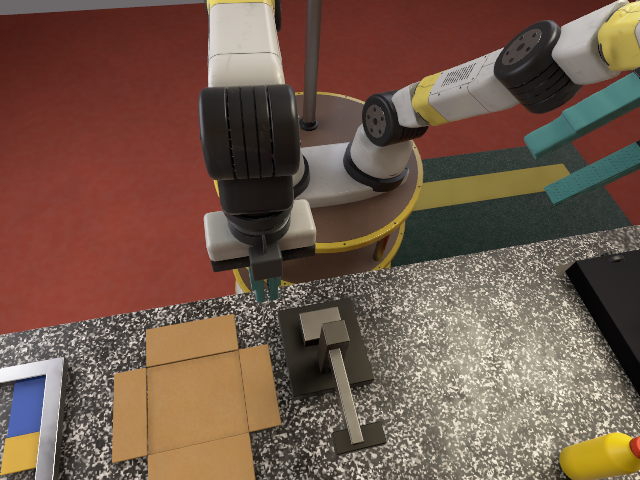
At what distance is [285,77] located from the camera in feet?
9.25

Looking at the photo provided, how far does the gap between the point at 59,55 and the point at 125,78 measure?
498 millimetres

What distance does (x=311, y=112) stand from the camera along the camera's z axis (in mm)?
1230

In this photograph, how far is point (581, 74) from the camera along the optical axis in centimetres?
60.6

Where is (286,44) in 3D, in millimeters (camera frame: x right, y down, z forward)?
(-229, -1336, 3017)

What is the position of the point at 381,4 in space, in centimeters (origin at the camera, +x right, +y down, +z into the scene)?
(47.0, -180.0, 337.3)

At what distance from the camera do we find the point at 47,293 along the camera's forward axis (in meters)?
1.91

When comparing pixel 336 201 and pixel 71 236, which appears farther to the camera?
pixel 71 236

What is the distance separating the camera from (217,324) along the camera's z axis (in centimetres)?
92.1

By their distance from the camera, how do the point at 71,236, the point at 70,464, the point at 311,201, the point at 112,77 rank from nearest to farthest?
the point at 70,464 < the point at 311,201 < the point at 71,236 < the point at 112,77

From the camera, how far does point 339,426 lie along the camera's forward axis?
83.4cm

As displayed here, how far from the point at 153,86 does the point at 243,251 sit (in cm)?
261.6

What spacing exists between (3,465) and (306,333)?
0.56m

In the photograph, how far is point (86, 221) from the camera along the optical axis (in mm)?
2127

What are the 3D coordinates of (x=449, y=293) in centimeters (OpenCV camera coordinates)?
(29.5, 12.2, 100.5)

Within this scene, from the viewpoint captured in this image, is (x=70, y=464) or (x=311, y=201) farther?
(x=311, y=201)

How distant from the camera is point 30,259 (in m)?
2.00

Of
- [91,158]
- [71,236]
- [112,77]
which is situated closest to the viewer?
[71,236]

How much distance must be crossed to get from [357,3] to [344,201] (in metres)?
2.83

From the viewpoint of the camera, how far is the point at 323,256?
1.31 metres

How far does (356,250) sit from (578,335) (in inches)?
23.91

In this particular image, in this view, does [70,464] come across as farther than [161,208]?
No

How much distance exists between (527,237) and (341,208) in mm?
1467
